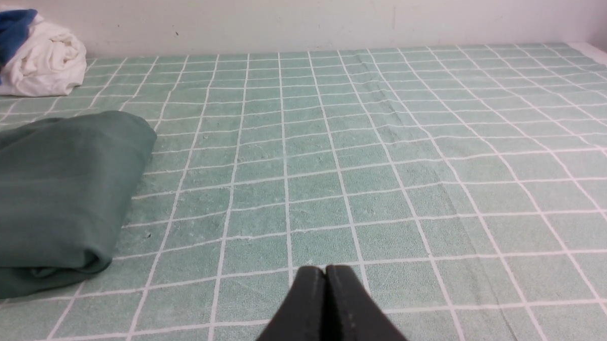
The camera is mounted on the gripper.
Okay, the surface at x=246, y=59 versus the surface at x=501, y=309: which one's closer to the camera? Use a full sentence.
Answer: Of the surface at x=501, y=309 and the surface at x=246, y=59, the one nearer the lens is the surface at x=501, y=309.
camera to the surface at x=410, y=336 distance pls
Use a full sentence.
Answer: From the lens, the surface at x=410, y=336 is about 27.3 centimeters away.
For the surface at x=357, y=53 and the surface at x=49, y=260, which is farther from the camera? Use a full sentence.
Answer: Between the surface at x=357, y=53 and the surface at x=49, y=260, the greater distance from the camera belongs to the surface at x=357, y=53.
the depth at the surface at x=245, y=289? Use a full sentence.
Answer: Seen from the camera, the surface at x=245, y=289 lies at a depth of 31.0 centimeters.
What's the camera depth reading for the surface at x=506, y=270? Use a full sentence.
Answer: From where the picture was taken, the surface at x=506, y=270 is about 31.7 centimeters away.
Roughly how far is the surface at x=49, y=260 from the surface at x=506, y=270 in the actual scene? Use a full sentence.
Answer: The Euclidean distance from the surface at x=49, y=260 to the surface at x=506, y=270 measures 30.3 centimeters.
